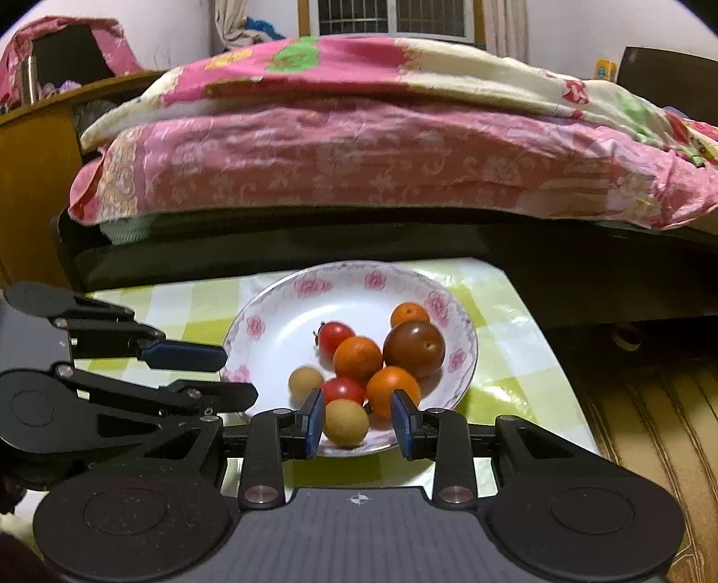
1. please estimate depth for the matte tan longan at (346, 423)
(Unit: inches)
about 6.6in
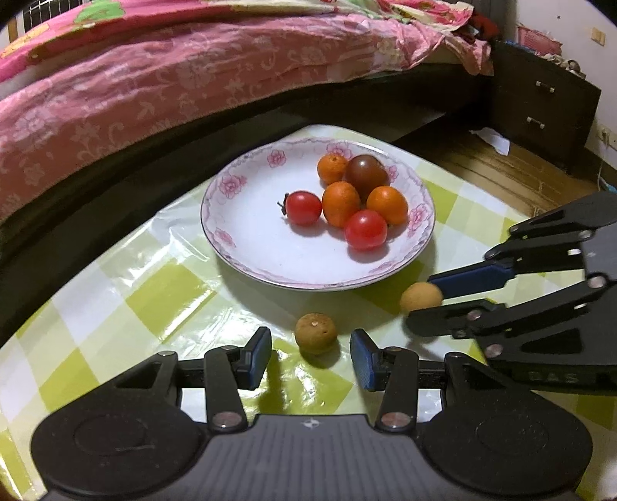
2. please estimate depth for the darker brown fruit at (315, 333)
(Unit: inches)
about 6.2in
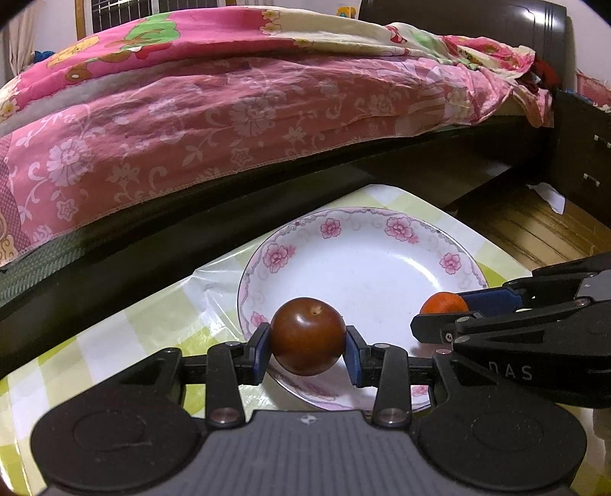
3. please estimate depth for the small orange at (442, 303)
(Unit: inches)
about 6.4in
